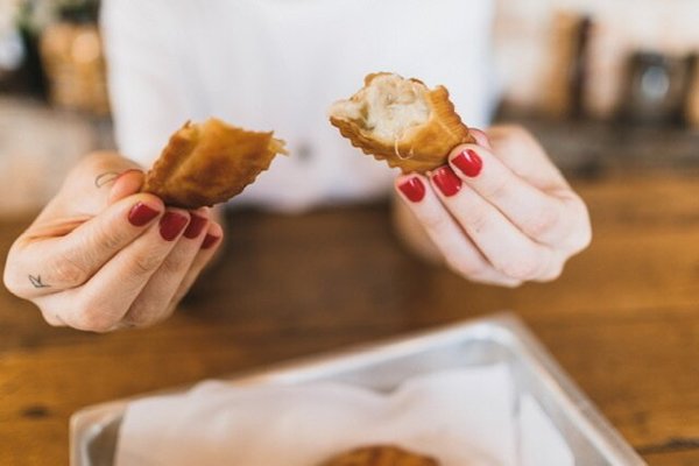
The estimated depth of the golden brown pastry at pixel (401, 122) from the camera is 45.9 cm.
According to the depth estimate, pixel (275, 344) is 58.4 cm from the camera.
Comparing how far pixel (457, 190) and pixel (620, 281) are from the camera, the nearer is pixel (457, 190).
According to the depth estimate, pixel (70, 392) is 54.7 cm from the camera.
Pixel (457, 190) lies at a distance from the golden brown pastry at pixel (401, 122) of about 4.0 cm.
